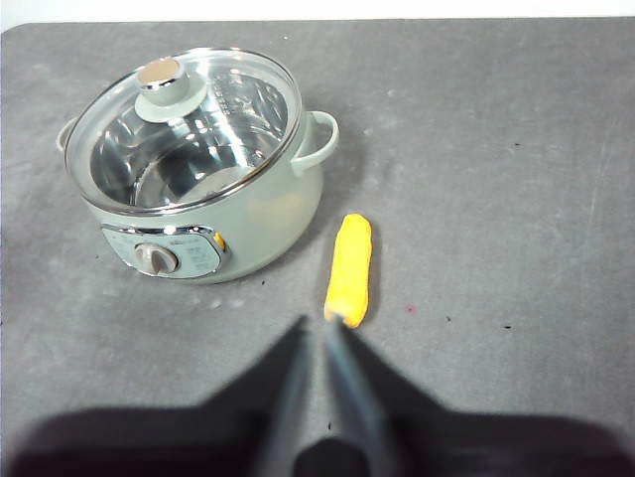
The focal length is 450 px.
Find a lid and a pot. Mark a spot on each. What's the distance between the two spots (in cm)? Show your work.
Lid: pixel (208, 131), depth ≈ 52.9 cm
Pot: pixel (192, 159), depth ≈ 54.5 cm
Gap across the image ≈ 3.8 cm
Depth gap = 54.5 - 52.9 = 1.6 cm
Distance = √(gap across the image² + depth gap²) = √(3.8² + 1.6²) = 4.1 cm
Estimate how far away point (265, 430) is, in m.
0.062
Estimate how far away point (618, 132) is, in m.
0.532
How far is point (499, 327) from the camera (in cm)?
41.6
